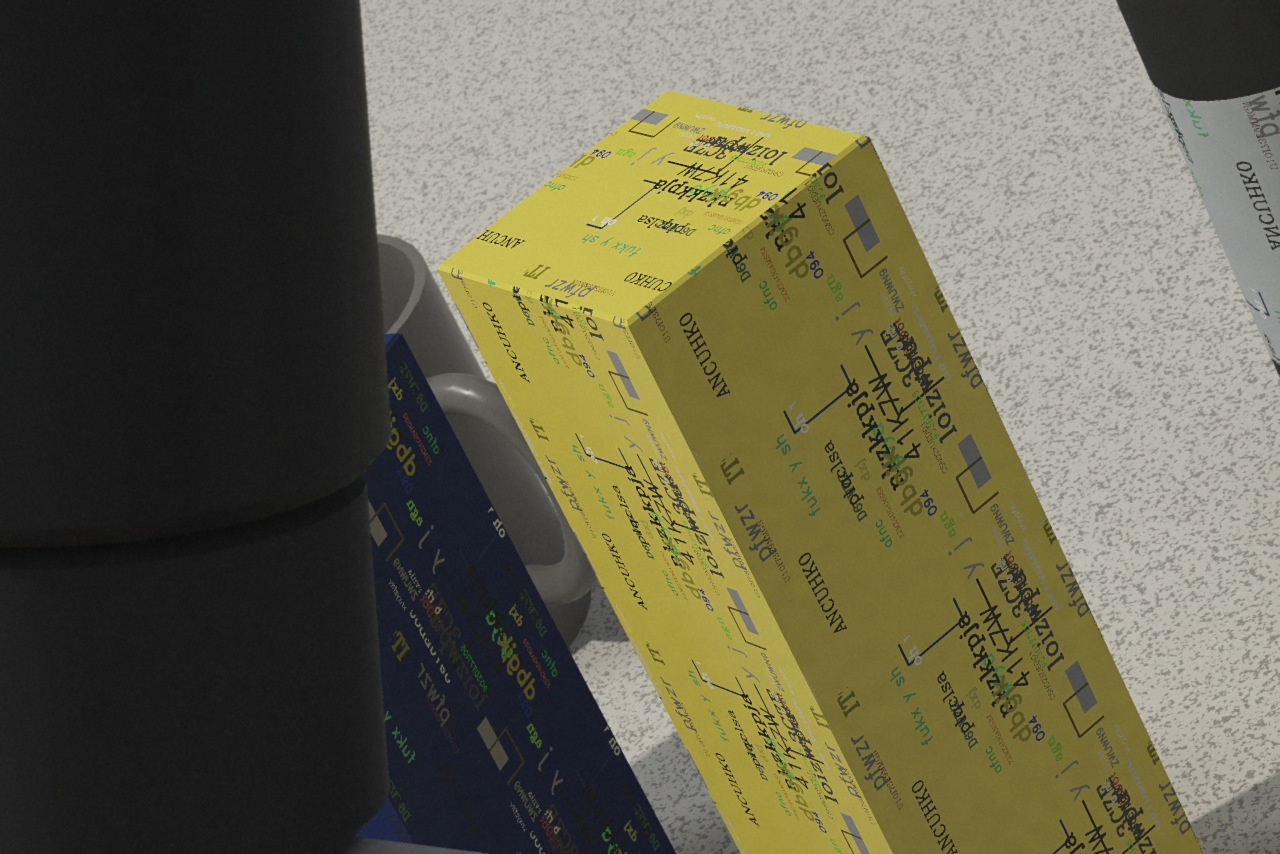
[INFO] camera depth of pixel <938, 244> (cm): 137.9
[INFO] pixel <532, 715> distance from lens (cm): 110.3
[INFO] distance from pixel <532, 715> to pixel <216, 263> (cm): 48.9
